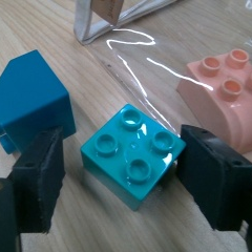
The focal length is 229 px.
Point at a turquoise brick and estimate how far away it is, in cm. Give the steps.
Pixel: (132, 155)
Edges: (99, 128), (161, 177)
Size in the image = √((161 − 99)² + (177 − 128)²) = 79 px
Real size ≈ 3.1 cm
Depth = focal length × real size ÷ size in the image = 229 × 3.1 ÷ 79 = 9.0 cm
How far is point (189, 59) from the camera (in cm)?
14.3
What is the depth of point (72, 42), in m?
0.154
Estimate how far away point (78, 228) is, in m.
0.095
